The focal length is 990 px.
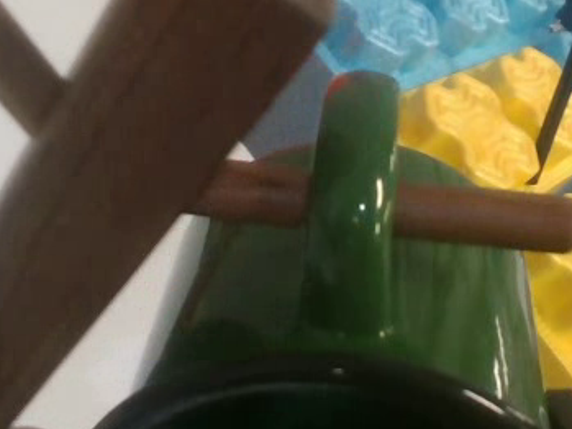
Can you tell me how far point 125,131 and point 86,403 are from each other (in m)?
0.301

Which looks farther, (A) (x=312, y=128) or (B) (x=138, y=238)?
(A) (x=312, y=128)

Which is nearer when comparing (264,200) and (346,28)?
(264,200)

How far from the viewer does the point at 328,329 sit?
0.452 ft

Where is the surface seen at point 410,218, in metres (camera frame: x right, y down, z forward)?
(0.019, 0.001, 0.148)

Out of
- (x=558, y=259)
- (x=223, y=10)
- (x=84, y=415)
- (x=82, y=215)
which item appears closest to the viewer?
(x=223, y=10)

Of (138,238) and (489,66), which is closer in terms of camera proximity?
(138,238)

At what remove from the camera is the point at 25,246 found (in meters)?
0.154

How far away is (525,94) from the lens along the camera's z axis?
943 millimetres

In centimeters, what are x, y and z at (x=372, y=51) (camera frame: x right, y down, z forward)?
(7.4, -13.8, 84.5)

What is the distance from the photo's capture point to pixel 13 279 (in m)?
0.160

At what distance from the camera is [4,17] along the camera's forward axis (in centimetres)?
13.9

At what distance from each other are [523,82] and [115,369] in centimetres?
63.4

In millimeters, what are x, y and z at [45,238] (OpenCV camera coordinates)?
(-36, 4, 152)

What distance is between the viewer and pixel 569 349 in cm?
80.6

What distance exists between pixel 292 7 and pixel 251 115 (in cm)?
1.7

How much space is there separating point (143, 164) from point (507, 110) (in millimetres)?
836

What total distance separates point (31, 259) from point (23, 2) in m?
0.415

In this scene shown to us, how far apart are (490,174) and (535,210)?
2.292 feet

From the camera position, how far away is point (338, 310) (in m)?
0.137

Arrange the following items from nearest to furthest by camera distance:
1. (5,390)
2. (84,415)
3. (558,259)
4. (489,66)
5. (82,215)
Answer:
(82,215), (5,390), (84,415), (558,259), (489,66)

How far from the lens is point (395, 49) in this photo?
2.808 ft

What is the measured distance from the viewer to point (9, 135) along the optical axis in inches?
19.00
